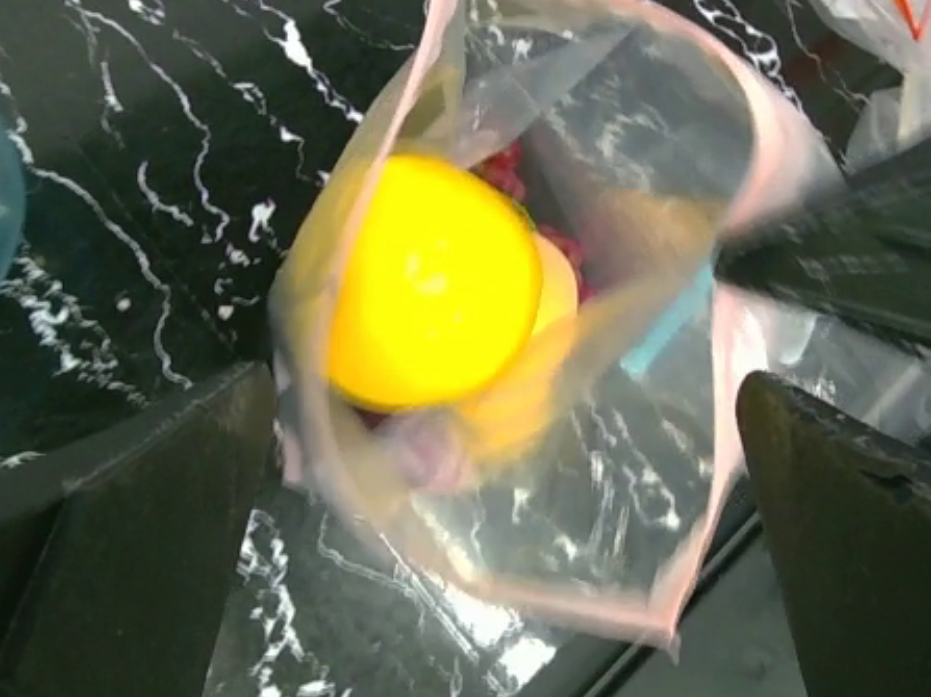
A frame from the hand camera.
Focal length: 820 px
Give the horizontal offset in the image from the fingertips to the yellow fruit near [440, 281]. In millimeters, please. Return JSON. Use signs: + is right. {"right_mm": -20}
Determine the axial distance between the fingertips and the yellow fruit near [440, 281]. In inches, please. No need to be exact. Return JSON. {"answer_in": 3}
